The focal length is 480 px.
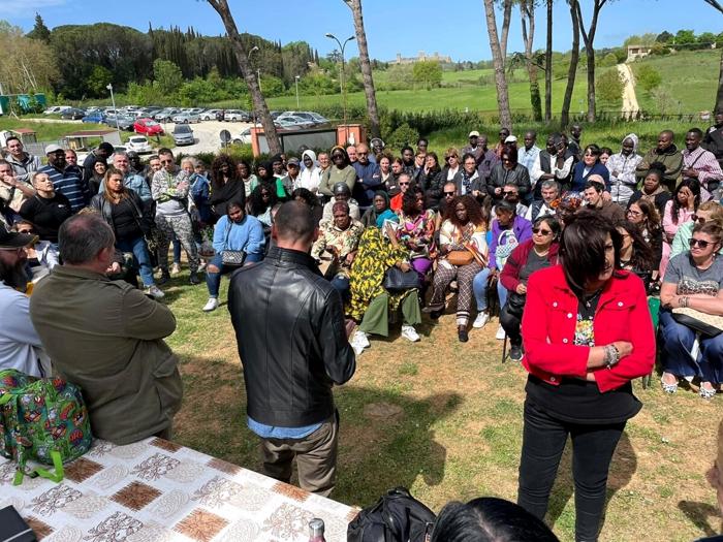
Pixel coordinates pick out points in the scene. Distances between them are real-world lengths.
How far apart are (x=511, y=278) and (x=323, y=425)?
2832 mm

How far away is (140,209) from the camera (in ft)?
21.4

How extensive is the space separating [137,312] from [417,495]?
2162mm

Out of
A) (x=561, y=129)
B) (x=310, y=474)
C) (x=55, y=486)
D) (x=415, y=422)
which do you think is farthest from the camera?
(x=561, y=129)

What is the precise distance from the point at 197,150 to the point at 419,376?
32978 mm

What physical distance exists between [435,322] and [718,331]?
2852 millimetres

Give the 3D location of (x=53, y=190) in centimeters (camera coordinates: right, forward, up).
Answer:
(-395, 621, 103)

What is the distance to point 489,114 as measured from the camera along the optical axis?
3144cm

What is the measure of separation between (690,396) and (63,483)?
4.68m

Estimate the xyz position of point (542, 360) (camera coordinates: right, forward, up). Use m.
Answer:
(0.81, 2.18, -0.40)

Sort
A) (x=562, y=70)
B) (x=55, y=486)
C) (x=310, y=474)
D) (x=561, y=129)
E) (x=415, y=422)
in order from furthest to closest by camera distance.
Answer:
(x=562, y=70) → (x=561, y=129) → (x=415, y=422) → (x=310, y=474) → (x=55, y=486)

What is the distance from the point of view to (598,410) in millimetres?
2176

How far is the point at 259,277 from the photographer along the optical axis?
221cm

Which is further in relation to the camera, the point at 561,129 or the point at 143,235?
the point at 561,129

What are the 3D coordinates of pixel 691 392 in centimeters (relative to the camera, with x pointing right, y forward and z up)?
(293, 430, -108)

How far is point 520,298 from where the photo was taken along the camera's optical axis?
14.9 feet

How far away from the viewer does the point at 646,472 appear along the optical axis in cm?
334

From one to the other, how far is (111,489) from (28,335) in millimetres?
979

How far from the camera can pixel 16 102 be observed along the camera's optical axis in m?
60.9

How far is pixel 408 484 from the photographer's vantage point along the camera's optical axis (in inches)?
131

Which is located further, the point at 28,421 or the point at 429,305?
the point at 429,305

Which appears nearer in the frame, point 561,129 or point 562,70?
point 561,129

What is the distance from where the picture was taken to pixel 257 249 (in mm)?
6395
